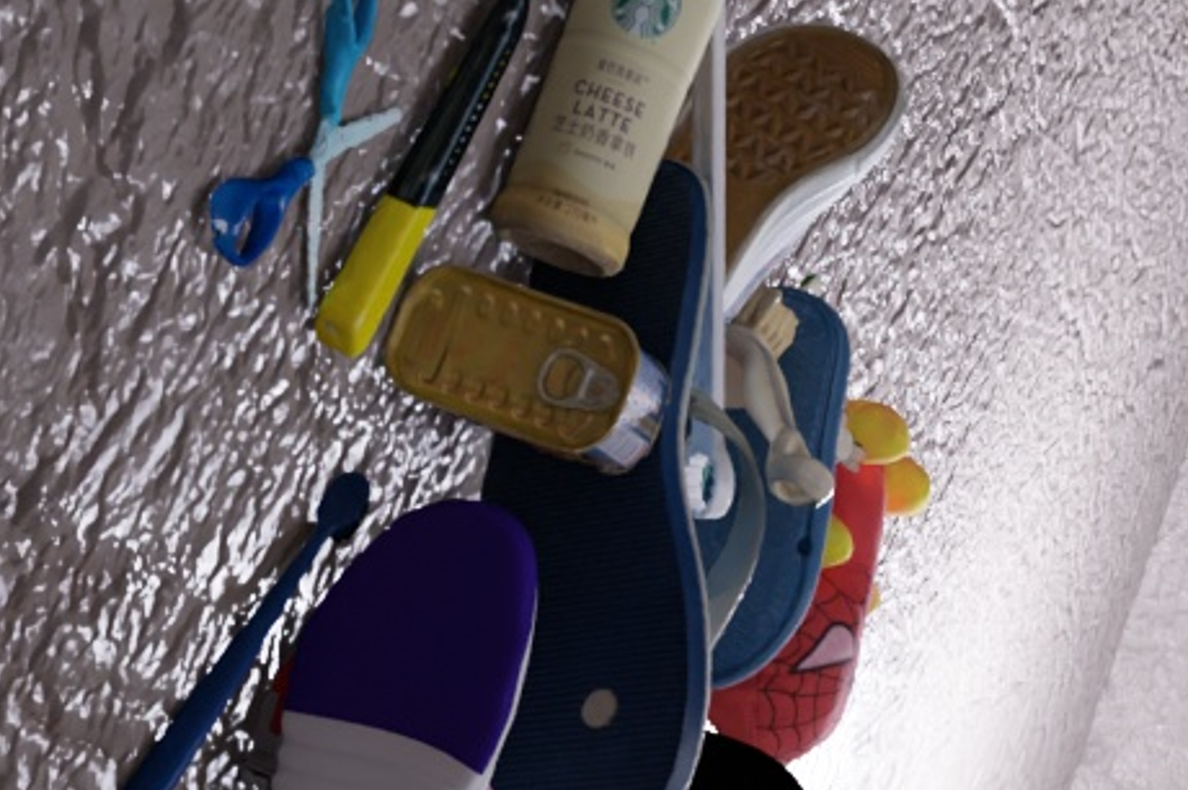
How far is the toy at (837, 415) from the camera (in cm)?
129.1
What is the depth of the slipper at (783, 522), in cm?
120.6
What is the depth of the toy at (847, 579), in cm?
136.8
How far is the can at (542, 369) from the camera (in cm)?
91.1
